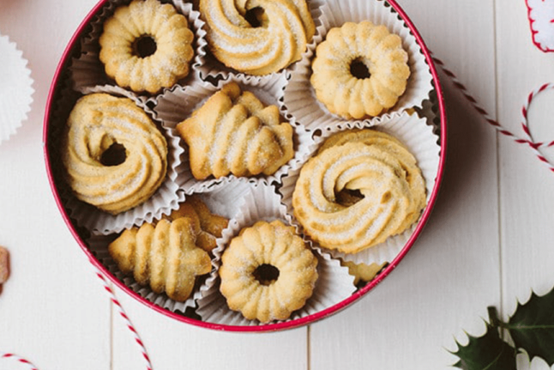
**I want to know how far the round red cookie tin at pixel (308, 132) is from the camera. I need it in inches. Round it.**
~27 in

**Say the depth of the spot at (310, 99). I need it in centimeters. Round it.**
~71 cm

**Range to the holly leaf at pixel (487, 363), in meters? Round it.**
~0.70 m

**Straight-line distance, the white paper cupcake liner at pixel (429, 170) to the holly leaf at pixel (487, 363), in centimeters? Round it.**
~11 cm

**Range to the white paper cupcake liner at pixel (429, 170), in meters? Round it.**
~0.68 m

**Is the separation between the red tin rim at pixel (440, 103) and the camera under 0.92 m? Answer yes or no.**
Yes

